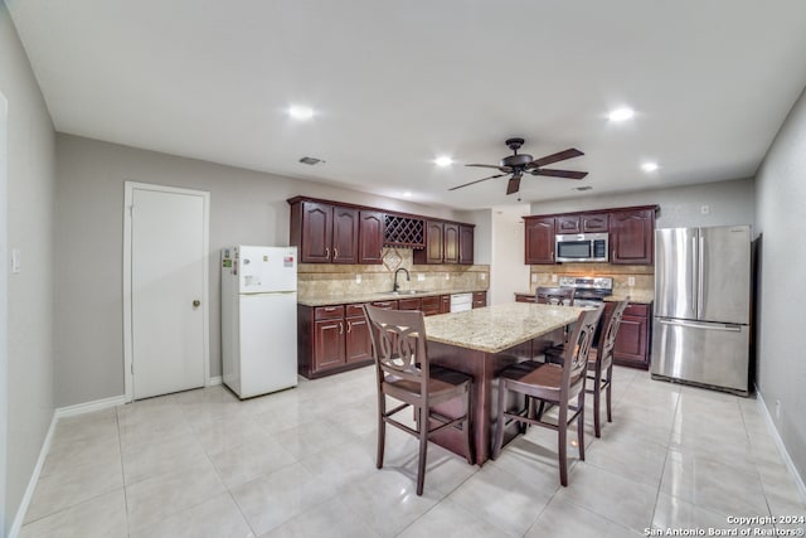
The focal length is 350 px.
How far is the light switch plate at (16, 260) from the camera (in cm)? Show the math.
Edge pixels: (15, 247), (16, 273)
Real size ≈ 13.2 cm
Size in the image = √((16 - 15)² + (273 - 247)²) = 26 px
Depth = focal length × real size / size in the image = 350 × 13.2 / 26 = 177.7 cm
